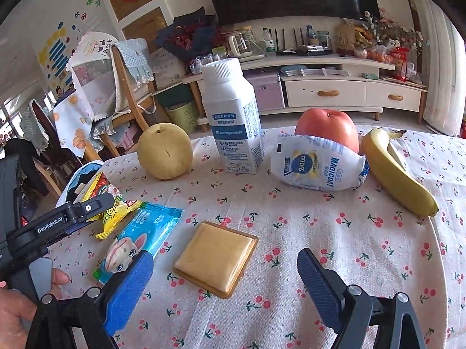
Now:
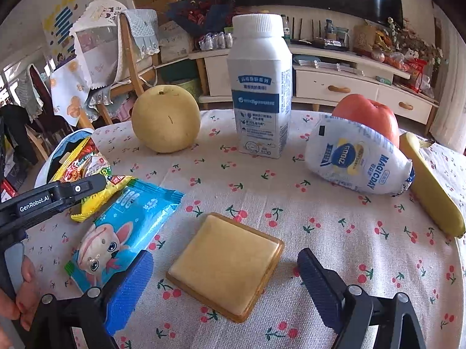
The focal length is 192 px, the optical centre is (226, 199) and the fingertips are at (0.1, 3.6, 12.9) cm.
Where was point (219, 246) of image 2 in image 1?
[209, 244]
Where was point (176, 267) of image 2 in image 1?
[180, 262]
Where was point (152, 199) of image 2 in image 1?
[160, 216]
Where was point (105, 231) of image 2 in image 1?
[126, 243]
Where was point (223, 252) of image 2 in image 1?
[212, 248]
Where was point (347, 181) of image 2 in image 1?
[310, 184]
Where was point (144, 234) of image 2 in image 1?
[155, 241]
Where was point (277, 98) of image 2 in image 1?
[244, 127]
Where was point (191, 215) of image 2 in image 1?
[190, 225]
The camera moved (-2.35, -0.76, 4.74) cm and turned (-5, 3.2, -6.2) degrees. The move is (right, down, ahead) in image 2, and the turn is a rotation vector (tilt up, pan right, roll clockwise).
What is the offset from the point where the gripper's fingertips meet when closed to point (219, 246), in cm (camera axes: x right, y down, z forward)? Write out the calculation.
In image 1: (209, 244)
Lens distortion: small
With the camera's turn undone = (209, 244) rotated by (5, -3.2, 6.2) degrees = (195, 224)
Disparity in x = 195 − 219 = -24 px
Pixels from centre = 195 − 226 = -31 px
Depth = (focal length × move right − pixels from centre × move ahead) ÷ disparity = (192 × (-2.35) − (-31) × 4.74) ÷ (-24) = (-451.2 − (-146.94)) ÷ (-24) = -304.26 ÷ (-24) = 12.7 cm
Right of the camera = (x − centre x) × depth ÷ focal length = (219 − 226) × 12.7 ÷ 192 = -0.5 cm
Down from the camera = (y − centre y) × depth ÷ focal length = (246 − 199) × 12.7 ÷ 192 = 3.1 cm
From the fingertips = (right, down, depth) − fingertips = (-0.5, 3.1, 12.7) − (0.1, 3.6, 12.9) = (-0.6, -0.5, -0.2) cm
If I closed now, would that point be between the fingertips? yes
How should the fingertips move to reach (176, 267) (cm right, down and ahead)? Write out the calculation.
In image 1: (180, 262)
Lens distortion: small
With the camera's turn undone = (180, 262) rotated by (5, -3.2, 6.2) degrees = (164, 239)
Disparity in y = 239 − 267 = -28 px
Pixels from centre = 239 − 199 = 40 px
Depth = (focal length × move down − pixels from centre × move ahead) ÷ disparity = (192 × (-0.76) − 40 × 4.74) ÷ (-28) = (-145.92 − 189.6) ÷ (-28) = -335.52 ÷ (-28) = 12.0 cm
Right of the camera ≈ -3.4 cm
Down from the camera ≈ 4.6 cm
From the fingertips = (right, down, depth) − fingertips = (-3.4, 4.6, 12.0) − (0.1, 3.6, 12.9) = (-3.5, 1.0, -0.9) cm
If I closed now, would that point be between the fingertips? maybe
